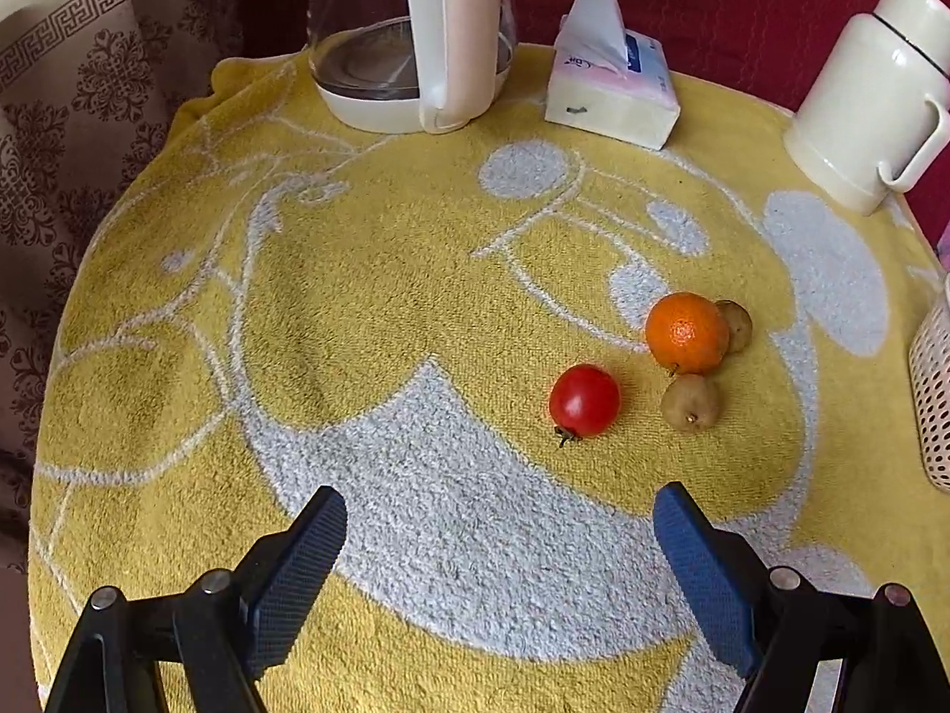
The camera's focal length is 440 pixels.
Q: Picture a shutter sliding down over the image from the top. Which gets covered first: the tissue pack or the red tomato at (584, 401)?
A: The tissue pack
Q: Were the photo printed and hung upside down on a wall, which of the tissue pack or the red tomato at (584, 401) would be seen nearer the floor?
A: The tissue pack
